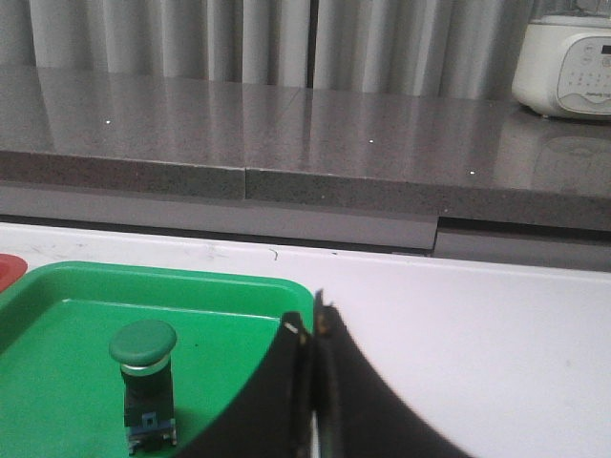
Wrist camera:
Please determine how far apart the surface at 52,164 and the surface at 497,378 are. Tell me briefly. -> distance from the surface at 52,164 to the surface at 497,378 is roughly 0.508 m
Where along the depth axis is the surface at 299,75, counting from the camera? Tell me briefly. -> The distance between the lens and the surface at 299,75 is 1.088 m.
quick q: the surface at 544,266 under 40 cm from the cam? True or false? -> false
